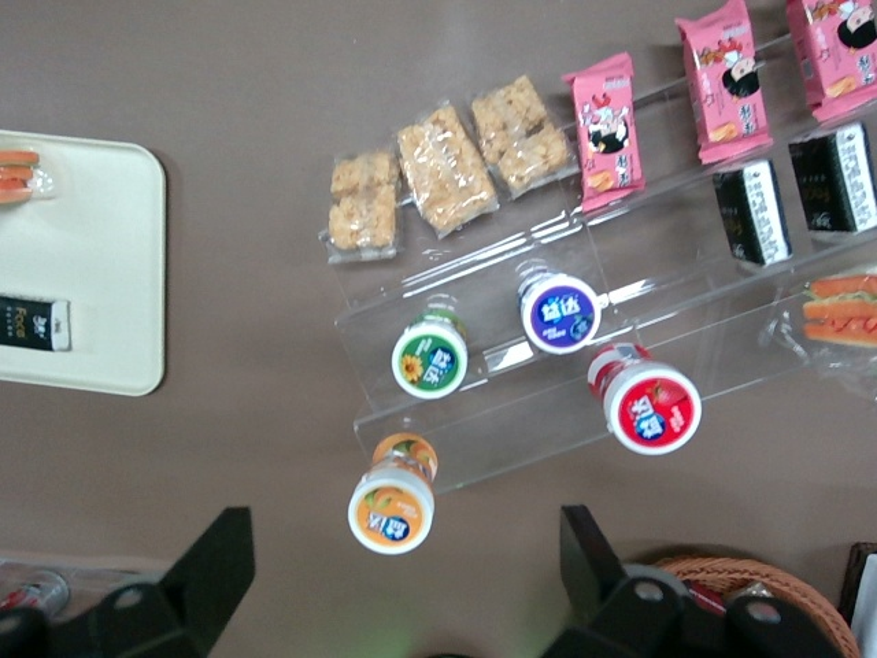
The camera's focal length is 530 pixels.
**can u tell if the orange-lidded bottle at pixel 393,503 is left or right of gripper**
left

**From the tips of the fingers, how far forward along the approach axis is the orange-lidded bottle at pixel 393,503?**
6.8 inches

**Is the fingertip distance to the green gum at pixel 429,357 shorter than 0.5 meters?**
yes

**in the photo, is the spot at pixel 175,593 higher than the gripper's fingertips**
no

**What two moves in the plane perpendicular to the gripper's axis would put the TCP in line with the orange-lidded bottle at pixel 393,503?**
left by 0.9 inches / down by 3.2 inches

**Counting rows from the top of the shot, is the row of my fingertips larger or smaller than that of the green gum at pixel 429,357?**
larger

